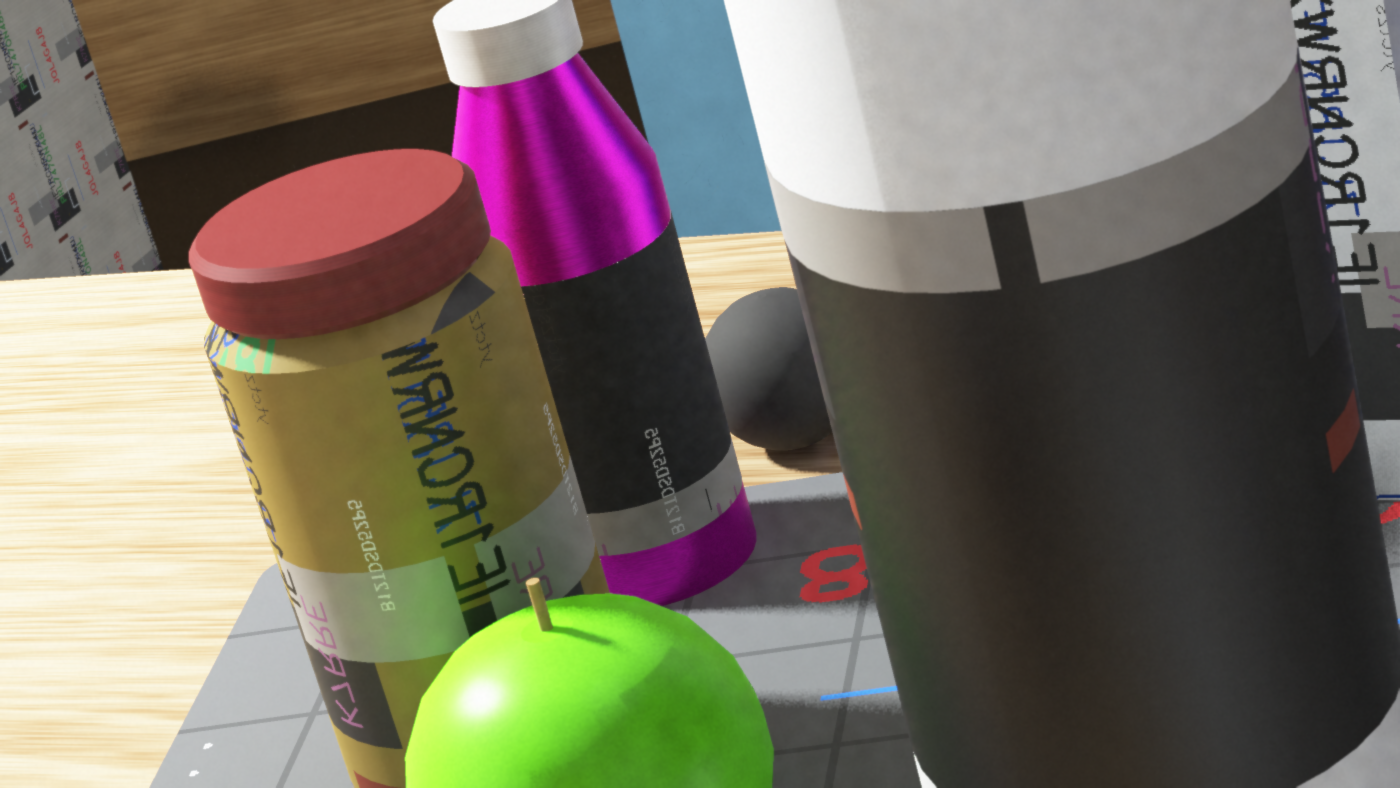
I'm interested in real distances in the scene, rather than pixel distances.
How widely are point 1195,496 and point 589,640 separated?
0.131 m

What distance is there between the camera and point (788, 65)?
49.4cm

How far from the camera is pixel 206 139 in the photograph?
404.9 centimetres

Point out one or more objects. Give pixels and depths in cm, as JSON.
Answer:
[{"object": "jar", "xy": [389, 427], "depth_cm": 61.1}]

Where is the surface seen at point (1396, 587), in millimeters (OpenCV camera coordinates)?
(143, 40, 660)

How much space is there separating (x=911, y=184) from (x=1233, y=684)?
0.333 ft

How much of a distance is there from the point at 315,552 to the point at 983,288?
0.186 metres

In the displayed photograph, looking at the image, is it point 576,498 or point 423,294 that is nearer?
point 423,294

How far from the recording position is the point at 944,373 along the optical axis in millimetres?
503

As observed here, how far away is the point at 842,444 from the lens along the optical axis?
53.7cm

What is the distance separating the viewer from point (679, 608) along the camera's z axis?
727 millimetres

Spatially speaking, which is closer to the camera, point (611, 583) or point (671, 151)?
point (611, 583)

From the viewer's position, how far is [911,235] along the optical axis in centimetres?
49.4

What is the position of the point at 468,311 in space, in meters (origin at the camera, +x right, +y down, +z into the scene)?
(-0.044, -0.016, 0.613)

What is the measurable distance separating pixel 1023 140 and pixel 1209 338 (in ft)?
0.151

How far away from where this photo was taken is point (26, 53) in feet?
9.106

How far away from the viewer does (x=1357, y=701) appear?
53.8 cm

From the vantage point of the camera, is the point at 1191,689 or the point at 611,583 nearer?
the point at 1191,689
